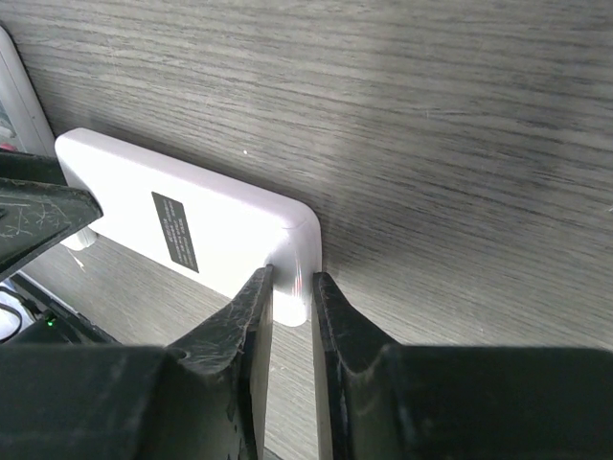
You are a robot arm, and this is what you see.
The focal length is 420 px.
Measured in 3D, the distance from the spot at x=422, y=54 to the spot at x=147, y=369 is 0.09 m.
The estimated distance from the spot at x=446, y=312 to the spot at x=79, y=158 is 0.16 m.
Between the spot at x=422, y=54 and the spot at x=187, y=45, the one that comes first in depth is the spot at x=422, y=54.
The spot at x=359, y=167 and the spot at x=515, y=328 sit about 0.07 m from each other.
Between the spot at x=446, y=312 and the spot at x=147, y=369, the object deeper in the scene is the spot at x=446, y=312.
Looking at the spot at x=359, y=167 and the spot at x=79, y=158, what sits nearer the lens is the spot at x=359, y=167.
